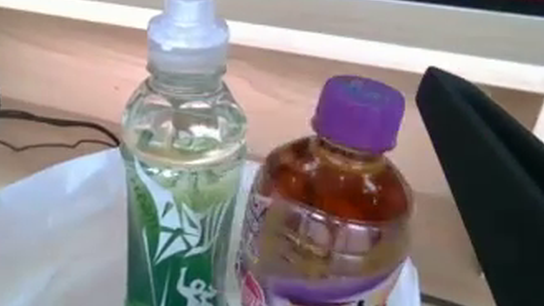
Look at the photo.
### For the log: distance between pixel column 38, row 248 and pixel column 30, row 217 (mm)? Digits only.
21

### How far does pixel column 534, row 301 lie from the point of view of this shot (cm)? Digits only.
9.9

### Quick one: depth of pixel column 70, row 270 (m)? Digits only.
0.318

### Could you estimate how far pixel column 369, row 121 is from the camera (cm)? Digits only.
16.4

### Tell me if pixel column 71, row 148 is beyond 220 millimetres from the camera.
Yep.

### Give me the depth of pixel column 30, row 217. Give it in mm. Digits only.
285

